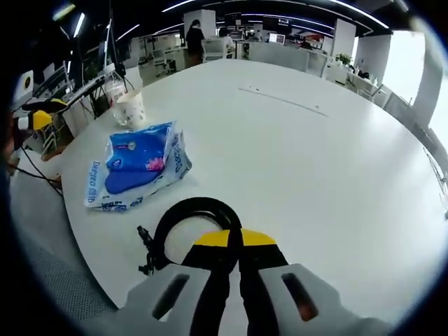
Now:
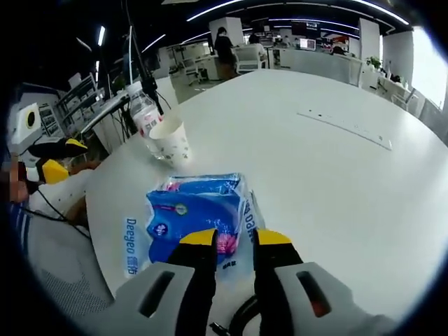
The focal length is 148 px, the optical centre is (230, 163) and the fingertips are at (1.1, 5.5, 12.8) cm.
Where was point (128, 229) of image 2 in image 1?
[93, 168]
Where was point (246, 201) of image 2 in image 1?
[175, 135]
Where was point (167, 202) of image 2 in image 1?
[123, 142]
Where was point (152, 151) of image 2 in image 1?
[118, 118]
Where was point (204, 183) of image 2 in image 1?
[150, 129]
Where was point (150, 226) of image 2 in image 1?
[109, 161]
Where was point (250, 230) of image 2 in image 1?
[176, 156]
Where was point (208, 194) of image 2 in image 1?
[150, 132]
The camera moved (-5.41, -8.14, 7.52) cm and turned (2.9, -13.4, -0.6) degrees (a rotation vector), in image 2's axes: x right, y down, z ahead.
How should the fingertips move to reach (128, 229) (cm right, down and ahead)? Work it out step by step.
Same point in image 1: (93, 168)
Lens distortion: too large to triangulate
Depth by eye ≈ 16.6 cm
Right of the camera ≈ -15.3 cm
Down from the camera ≈ 9.9 cm
From the fingertips = (right, down, depth) − fingertips = (-15.3, 9.9, 16.6) − (1.1, 5.5, 12.8) = (-16.4, 4.4, 3.8) cm
If I closed now, would that point be between the fingertips? no
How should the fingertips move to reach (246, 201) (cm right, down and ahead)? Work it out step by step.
Same point in image 1: (175, 135)
Lens distortion: small
Without the rotation = (175, 135) rotated by (-2.9, 13.4, 0.6) degrees = (212, 144)
Parallax in y = 144 − 201 = -57 px
Pixels from centre = 144 − 163 = -19 px
Depth = (focal length × move down − pixels from centre × move ahead) ÷ parallax = (148 × (-8.14) − (-19) × 7.52) ÷ (-57) = (-1204.72 − (-142.88)) ÷ (-57) = -1061.84 ÷ (-57) = 18.6 cm
Right of the camera ≈ 2.1 cm
Down from the camera ≈ 4.9 cm
From the fingertips = (right, down, depth) − fingertips = (2.1, 4.9, 18.6) − (1.1, 5.5, 12.8) = (1.0, -0.6, 5.8) cm
If I closed now, would that point be between the fingertips? no
